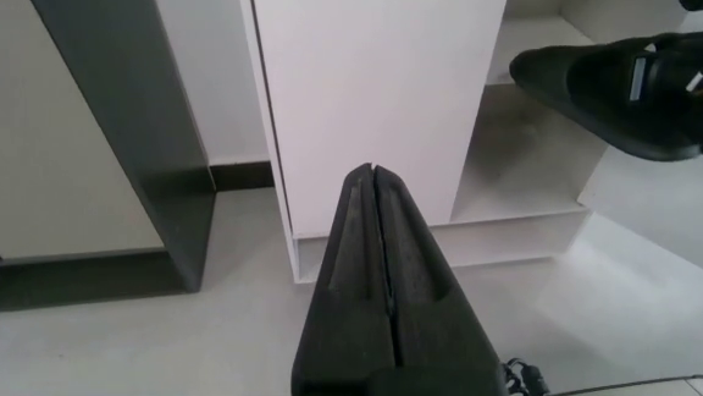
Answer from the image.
Input: How far is the point at <26, 292> located from the floor at <195, 339>? No need to be exact.
Output: Roughly 28 centimetres
Input: Pick the farther one: the point at <695, 120> or the floor at <195, 339>.
Output: The floor at <195, 339>
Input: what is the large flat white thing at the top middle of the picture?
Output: a white cabinet door
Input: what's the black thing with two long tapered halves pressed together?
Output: it's the robot's gripper, with its two fingers closed.
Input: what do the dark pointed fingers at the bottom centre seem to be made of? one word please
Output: plastic
